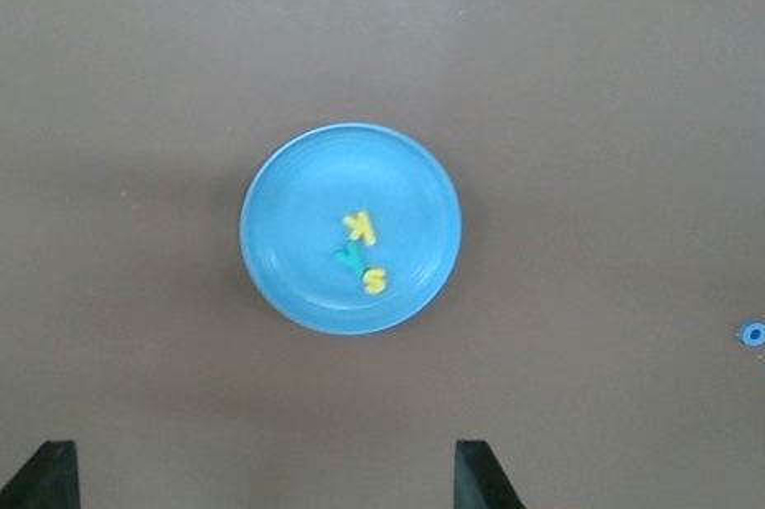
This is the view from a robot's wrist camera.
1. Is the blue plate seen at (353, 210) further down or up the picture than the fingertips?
The blue plate seen at (353, 210) is further up in the picture.
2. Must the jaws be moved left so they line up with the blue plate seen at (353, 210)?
no
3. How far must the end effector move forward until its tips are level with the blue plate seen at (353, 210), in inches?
That'd be 17.1 in.
